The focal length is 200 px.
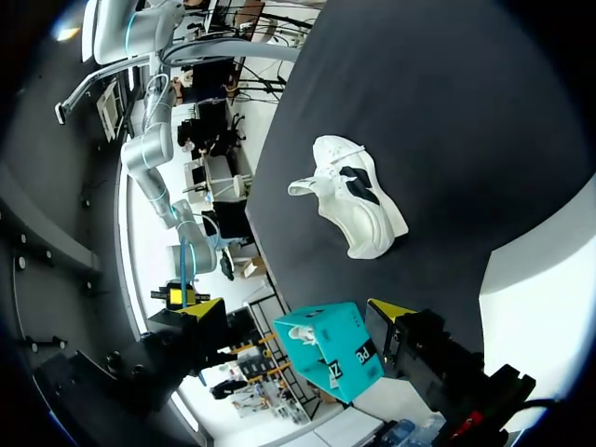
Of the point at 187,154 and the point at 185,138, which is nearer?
the point at 185,138

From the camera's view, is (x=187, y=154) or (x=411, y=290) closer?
(x=411, y=290)

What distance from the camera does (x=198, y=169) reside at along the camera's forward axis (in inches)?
132.47

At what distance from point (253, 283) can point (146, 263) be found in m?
1.986

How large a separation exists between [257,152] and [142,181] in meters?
2.499

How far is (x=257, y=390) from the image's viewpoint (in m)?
2.435

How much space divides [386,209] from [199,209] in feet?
11.976

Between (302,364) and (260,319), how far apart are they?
262.9 cm

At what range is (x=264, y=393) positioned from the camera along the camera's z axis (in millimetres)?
2455

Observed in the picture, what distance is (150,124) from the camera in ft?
1.516

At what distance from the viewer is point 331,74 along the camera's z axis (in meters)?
0.364

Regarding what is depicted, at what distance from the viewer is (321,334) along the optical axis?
446 millimetres

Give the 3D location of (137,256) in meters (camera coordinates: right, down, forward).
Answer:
(-2.784, 0.496, 2.591)

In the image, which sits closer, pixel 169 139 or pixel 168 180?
pixel 169 139

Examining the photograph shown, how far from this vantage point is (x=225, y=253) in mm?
2836

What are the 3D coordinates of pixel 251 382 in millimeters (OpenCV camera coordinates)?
(-616, 2137, 2062)

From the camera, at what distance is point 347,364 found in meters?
0.428

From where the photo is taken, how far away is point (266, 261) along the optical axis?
1.122 metres

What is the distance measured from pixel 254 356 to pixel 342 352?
2.625 metres

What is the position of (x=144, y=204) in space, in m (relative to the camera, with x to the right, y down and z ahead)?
(-2.924, -0.460, 2.954)

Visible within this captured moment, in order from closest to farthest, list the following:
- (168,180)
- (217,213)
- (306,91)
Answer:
(306,91) → (217,213) → (168,180)

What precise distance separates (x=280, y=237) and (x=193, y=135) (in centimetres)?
304.4

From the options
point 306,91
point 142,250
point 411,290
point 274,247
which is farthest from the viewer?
point 142,250
